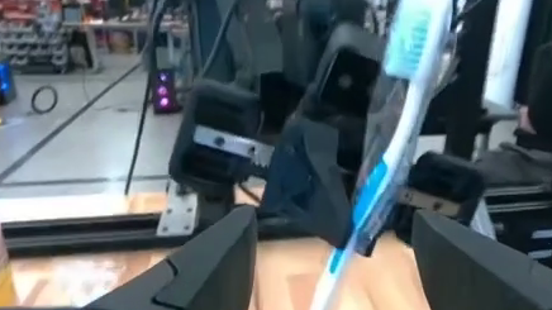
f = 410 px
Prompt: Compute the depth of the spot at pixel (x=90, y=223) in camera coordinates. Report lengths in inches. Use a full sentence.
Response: The spot at pixel (x=90, y=223) sits 26.0 in from the camera.

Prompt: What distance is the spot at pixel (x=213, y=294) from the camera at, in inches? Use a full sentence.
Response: The distance from the camera to the spot at pixel (x=213, y=294) is 2.8 in.

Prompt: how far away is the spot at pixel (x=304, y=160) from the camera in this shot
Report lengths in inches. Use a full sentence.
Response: The camera sees the spot at pixel (x=304, y=160) at a depth of 8.1 in.

